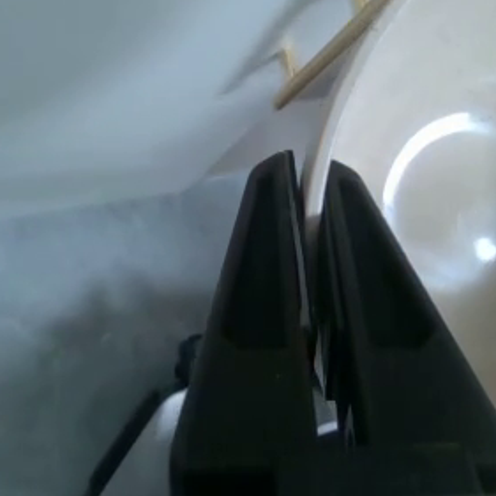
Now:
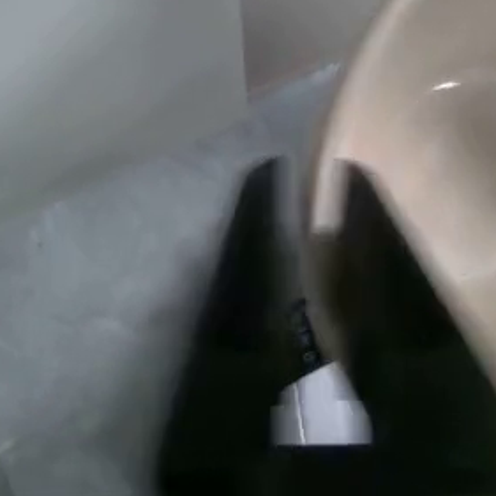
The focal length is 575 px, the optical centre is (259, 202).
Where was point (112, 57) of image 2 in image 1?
[159, 155]
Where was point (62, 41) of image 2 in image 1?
[150, 145]
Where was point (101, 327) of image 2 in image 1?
[4, 325]
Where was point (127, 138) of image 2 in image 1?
[110, 191]
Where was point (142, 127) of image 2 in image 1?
[124, 188]
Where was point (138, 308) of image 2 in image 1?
[41, 316]
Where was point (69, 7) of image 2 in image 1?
[172, 135]
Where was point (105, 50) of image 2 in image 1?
[161, 152]
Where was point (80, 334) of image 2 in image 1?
out of view
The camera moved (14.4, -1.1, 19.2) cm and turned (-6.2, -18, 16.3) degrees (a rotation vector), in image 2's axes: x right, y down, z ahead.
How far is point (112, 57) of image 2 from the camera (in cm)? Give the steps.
In image 1: (159, 155)
Lens distortion: small
With the camera's turn undone = (159, 155) rotated by (6.2, 18, -16.3) degrees = (321, 97)
Shift in x = 321 - 112 = 209 px
Pixels from centre = 321 - 259 = 62 px
Depth = (focal length * move right - pixels from centre * move ahead) / shift = (575 * 14.4 - 62 * 19.2) / 209 = (8280 - 1190.4) / 209 = 7089.6 / 209 = 33.9 cm
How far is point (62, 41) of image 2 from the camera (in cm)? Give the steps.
In image 1: (150, 145)
Lens distortion: small
With the camera's turn undone = (150, 145) rotated by (6.2, 18, -16.3) degrees = (309, 90)
Shift in x = 309 - 62 = 247 px
Pixels from centre = 309 - 259 = 50 px
Depth = (focal length * move right - pixels from centre * move ahead) / shift = (575 * 14.4 - 50 * 19.2) / 247 = (8280 - 960) / 247 = 7320 / 247 = 29.6 cm
